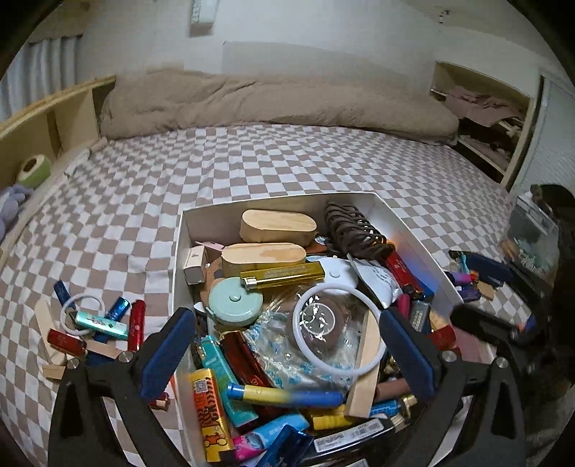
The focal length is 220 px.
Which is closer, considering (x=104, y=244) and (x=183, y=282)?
(x=183, y=282)

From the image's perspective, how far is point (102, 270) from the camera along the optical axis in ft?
0.900

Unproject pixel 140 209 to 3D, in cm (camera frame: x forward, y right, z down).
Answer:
(39.3, -30.8, -8.0)

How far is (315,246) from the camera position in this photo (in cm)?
27.0

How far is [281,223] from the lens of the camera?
9.89 inches

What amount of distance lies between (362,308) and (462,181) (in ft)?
2.983

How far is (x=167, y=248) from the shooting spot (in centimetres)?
33.5

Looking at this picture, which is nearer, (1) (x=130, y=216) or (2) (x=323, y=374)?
(2) (x=323, y=374)

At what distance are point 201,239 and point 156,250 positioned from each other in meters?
0.131

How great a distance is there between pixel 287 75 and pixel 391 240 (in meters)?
1.127

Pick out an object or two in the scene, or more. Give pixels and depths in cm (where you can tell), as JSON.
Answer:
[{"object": "white ring", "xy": [336, 329]}, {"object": "gold lighter", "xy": [284, 278], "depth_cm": 19.9}, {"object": "dark coil", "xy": [350, 228], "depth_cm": 23.0}, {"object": "checked bedsheet", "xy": [252, 169], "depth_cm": 53.4}, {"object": "mint tape measure", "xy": [235, 304], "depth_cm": 18.7}, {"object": "beige duvet", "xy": [270, 101], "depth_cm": 79.0}]

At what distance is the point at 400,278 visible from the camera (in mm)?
222

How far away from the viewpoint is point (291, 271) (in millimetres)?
206

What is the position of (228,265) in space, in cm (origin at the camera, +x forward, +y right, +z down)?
(20.9, -5.5, 1.8)

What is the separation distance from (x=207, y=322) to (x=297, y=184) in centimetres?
38.4

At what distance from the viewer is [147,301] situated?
0.260 m

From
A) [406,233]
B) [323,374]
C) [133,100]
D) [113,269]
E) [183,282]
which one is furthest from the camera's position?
[133,100]

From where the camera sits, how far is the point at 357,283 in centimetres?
21.3
